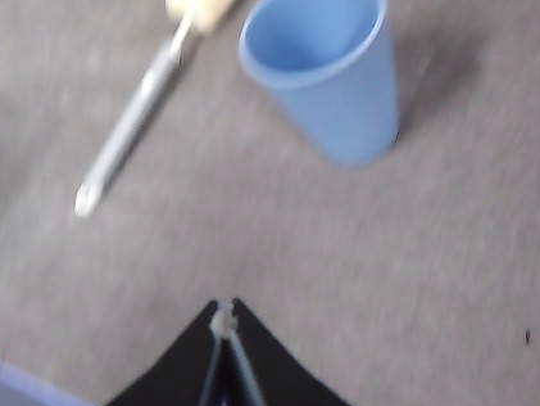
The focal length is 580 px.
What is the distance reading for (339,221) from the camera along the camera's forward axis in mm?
379

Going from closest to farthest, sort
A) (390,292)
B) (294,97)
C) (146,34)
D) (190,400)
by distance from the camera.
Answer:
(190,400) → (294,97) → (390,292) → (146,34)

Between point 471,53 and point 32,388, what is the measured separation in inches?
15.03

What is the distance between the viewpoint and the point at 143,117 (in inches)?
19.33

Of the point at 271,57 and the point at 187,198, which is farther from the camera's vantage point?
the point at 187,198

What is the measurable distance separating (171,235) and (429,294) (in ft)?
0.609

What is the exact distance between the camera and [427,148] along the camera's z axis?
0.382 m

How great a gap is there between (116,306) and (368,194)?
0.193 meters

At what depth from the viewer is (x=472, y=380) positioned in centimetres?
30.6

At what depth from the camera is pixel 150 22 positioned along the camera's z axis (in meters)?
0.561

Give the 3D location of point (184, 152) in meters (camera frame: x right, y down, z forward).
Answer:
(-0.069, -0.041, 0.458)

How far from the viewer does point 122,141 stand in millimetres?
478

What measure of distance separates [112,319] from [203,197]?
0.110 metres

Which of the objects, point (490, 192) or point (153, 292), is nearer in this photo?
point (490, 192)

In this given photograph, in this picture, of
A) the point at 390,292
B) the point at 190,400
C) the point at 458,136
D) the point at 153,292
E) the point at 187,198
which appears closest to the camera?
the point at 190,400

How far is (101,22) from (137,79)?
112 mm

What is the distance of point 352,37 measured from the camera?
14.23 inches

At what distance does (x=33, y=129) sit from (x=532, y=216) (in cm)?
43.4

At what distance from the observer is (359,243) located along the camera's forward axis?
0.366m

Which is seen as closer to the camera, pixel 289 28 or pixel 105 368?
pixel 289 28

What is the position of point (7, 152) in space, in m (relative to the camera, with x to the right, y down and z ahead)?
(-0.253, -0.049, 0.541)

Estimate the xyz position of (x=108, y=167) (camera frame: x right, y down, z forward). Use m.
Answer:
(-0.134, -0.029, 0.472)

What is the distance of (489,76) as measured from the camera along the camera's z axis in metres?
0.391
